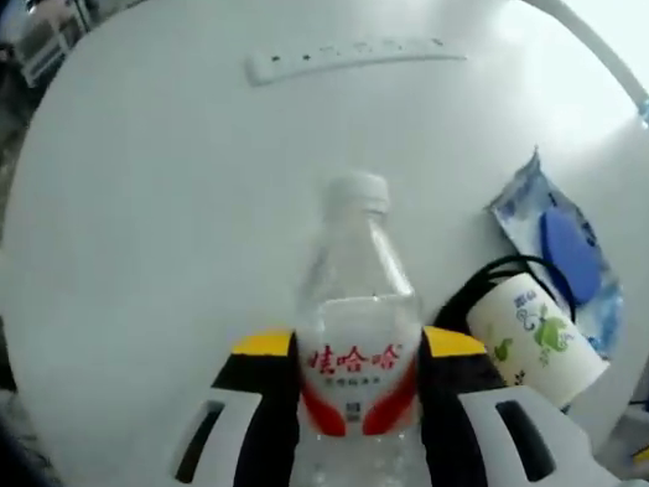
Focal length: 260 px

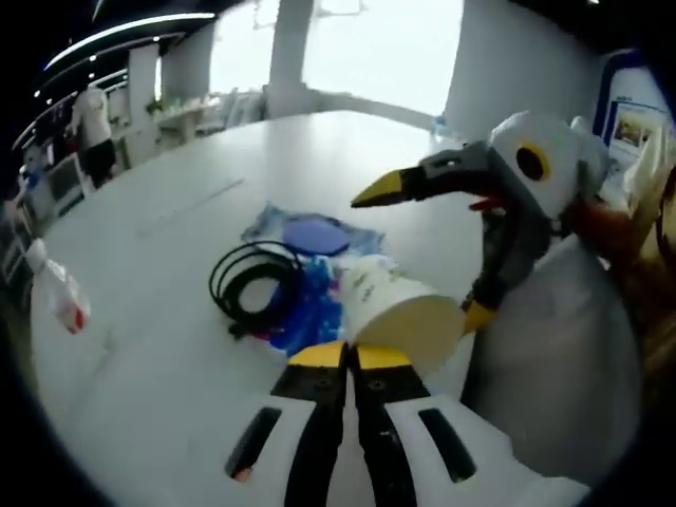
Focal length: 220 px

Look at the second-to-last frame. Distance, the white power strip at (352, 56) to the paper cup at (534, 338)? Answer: My estimate is 11.8 inches.
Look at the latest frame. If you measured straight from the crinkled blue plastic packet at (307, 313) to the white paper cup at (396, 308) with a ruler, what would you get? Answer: The distance is about 5.9 inches.
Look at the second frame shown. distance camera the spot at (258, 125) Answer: Looks like 40.8 inches.
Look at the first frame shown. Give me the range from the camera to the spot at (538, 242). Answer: I'd say 6.6 inches.
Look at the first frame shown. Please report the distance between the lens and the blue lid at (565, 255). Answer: 6.3 inches.
